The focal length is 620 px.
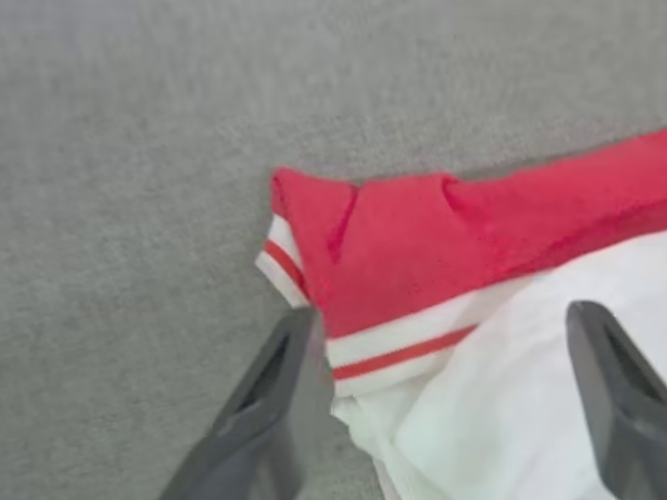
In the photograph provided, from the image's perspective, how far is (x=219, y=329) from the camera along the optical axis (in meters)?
0.189

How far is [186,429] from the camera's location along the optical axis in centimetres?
18.6

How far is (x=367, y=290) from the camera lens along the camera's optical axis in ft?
0.603

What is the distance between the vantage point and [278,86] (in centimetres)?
20.0

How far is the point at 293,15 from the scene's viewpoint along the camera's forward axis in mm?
204

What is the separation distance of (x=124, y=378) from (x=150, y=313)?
0.019m

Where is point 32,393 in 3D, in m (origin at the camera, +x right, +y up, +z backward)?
(-0.082, -0.040, -0.190)

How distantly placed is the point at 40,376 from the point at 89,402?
16 millimetres

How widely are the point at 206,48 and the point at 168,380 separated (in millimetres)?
102

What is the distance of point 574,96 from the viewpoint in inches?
7.68

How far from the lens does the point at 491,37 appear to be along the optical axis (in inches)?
7.85

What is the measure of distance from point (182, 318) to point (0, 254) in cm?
5.5

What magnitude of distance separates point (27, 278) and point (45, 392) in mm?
33

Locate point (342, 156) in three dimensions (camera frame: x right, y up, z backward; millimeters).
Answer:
(3, 29, -195)

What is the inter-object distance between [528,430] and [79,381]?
125mm

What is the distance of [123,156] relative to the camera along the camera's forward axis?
0.199 meters

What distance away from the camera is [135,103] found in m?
0.202

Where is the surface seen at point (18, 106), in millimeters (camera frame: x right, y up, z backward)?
(-94, 44, -204)
